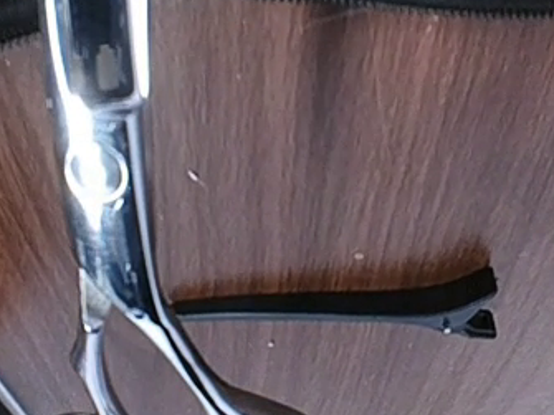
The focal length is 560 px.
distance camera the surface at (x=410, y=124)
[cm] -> roughly 13.9 centimetres
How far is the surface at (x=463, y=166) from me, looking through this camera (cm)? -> roughly 14.8 centimetres
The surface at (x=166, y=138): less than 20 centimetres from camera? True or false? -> true
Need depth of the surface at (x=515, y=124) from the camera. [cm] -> roughly 13.7 centimetres
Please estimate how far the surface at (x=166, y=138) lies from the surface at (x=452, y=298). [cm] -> roughly 10.4 centimetres
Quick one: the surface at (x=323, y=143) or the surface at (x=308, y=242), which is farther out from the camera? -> the surface at (x=308, y=242)
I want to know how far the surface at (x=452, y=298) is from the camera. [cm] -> roughly 17.7 centimetres
